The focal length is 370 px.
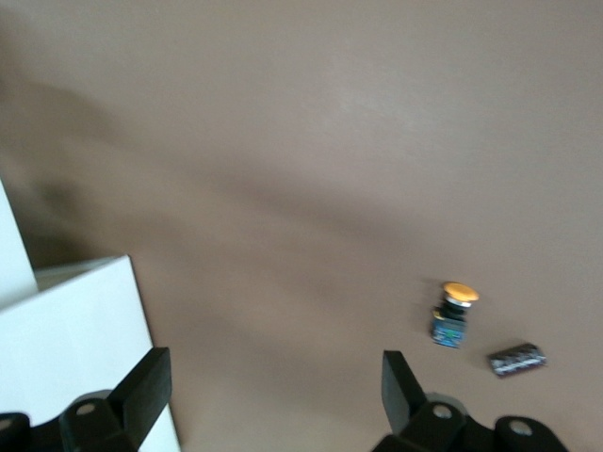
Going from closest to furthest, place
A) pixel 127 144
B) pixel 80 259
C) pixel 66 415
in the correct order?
pixel 66 415, pixel 127 144, pixel 80 259

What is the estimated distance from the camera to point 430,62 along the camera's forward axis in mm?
436

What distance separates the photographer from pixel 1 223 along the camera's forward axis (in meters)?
0.36

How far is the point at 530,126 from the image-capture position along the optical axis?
0.44 metres

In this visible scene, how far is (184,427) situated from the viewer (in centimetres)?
59.4

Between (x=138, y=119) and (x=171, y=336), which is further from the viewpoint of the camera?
(x=171, y=336)

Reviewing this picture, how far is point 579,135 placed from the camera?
43.4 centimetres

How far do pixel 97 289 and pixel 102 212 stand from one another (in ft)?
0.42

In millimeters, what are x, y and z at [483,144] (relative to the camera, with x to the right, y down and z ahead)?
(223, -103, 449)

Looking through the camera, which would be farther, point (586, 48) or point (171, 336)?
point (171, 336)

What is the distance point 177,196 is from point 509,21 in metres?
0.47

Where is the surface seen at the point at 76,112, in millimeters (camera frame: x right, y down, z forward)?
(-315, -160, 501)

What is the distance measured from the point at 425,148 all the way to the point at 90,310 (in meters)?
0.46

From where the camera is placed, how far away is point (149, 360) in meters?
0.14

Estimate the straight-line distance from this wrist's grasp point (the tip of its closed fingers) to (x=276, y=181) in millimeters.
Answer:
348

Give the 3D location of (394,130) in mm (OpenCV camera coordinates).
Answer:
(114, -122, 458)

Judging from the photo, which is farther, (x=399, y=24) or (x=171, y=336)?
(x=171, y=336)

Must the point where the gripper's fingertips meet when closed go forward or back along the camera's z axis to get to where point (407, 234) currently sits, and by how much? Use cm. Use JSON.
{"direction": "forward", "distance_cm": 32.0}

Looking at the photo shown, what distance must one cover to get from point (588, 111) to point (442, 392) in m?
0.41

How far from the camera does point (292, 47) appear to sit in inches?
17.76

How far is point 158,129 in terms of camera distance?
0.49 metres

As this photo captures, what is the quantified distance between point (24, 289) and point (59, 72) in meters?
0.30

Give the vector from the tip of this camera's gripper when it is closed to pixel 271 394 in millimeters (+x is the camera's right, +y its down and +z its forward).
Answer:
(-39, 198, 397)

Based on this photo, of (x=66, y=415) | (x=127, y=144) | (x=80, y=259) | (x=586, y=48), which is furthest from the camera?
(x=80, y=259)

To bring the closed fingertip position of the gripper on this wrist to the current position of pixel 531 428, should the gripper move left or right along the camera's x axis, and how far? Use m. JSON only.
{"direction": "right", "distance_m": 0.070}

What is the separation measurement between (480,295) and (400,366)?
0.41 m

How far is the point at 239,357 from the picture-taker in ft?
1.82
